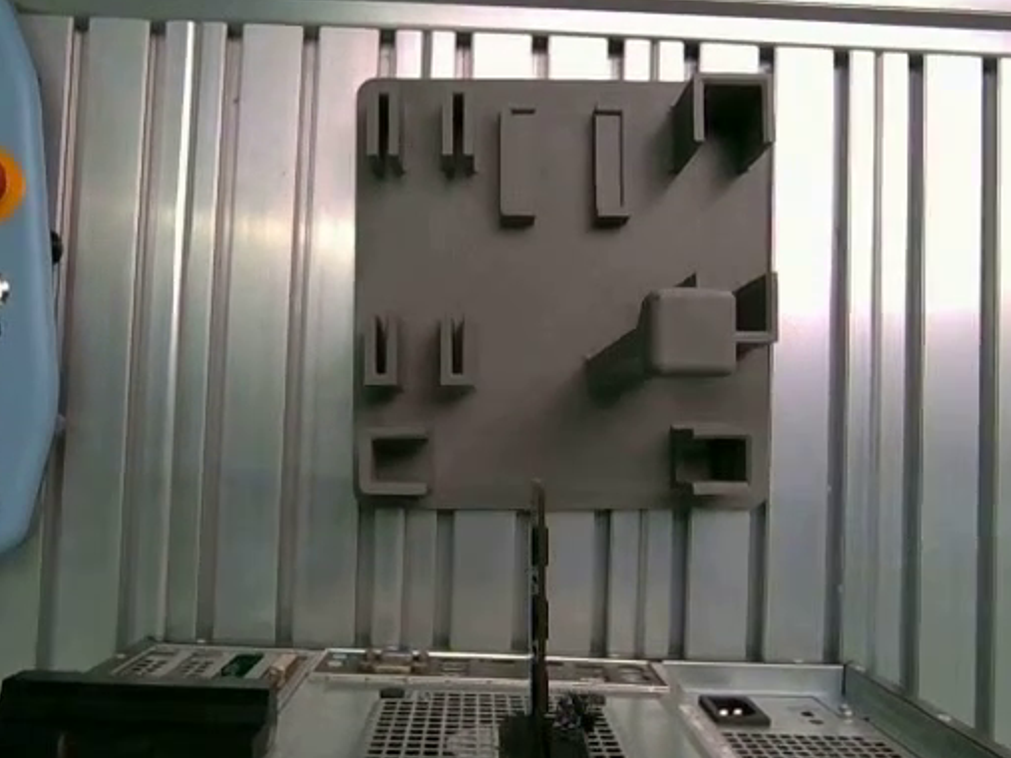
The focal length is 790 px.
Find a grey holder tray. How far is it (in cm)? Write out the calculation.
Position in the image: (565, 280)
Edge pixels: (566, 82), (566, 507)
Size in pixels = 507 - 82 = 425 px
True size ≈ 21.4 cm
Depth = focal length * true size / size in pixels = 790 * 21.4 / 425 = 39.8 cm
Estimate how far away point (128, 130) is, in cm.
39.9
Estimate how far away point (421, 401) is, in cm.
39.2
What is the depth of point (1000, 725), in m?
0.40
